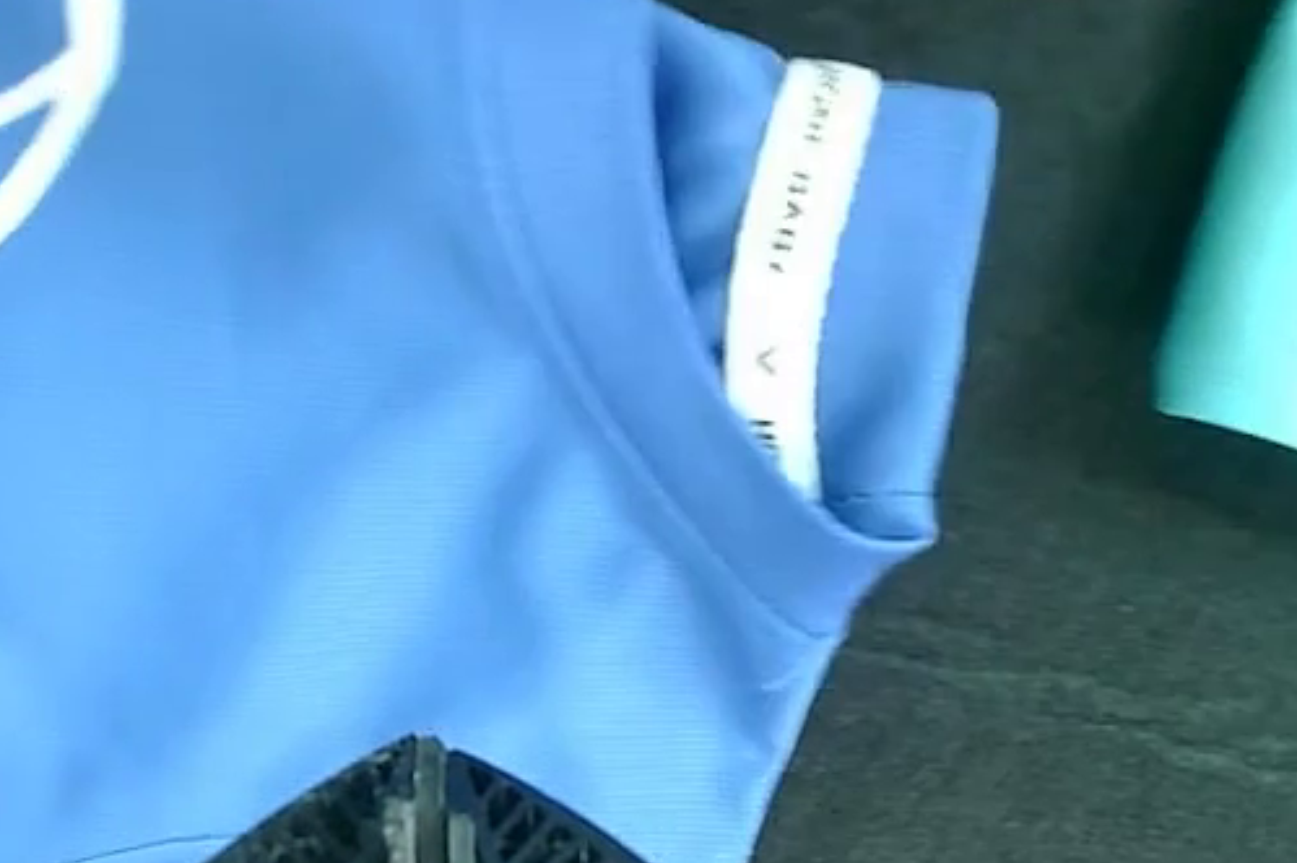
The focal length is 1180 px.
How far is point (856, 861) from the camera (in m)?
0.21
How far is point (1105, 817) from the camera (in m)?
0.21
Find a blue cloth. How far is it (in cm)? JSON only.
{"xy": [113, 521], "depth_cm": 17.9}
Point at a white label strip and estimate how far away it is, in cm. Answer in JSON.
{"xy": [822, 113], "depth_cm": 14.9}
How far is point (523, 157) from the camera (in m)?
0.15
